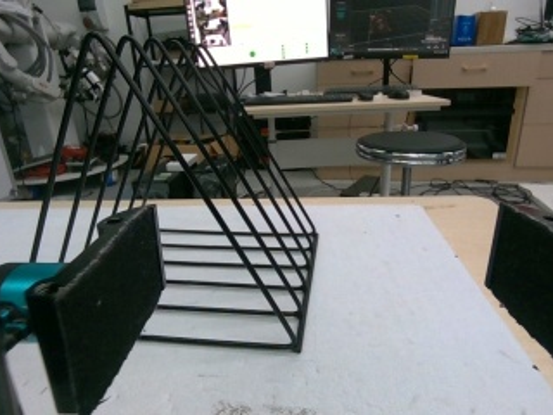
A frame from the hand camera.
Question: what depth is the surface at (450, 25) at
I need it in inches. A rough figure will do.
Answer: 63 inches

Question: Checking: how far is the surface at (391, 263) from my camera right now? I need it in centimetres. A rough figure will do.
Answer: 32 centimetres

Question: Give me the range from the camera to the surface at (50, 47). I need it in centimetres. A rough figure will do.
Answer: 271 centimetres

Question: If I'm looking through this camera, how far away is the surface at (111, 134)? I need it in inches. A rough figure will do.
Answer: 128 inches

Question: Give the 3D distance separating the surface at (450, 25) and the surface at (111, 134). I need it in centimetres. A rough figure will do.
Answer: 273 centimetres

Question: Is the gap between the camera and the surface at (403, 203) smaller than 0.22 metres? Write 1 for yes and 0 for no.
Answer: 0

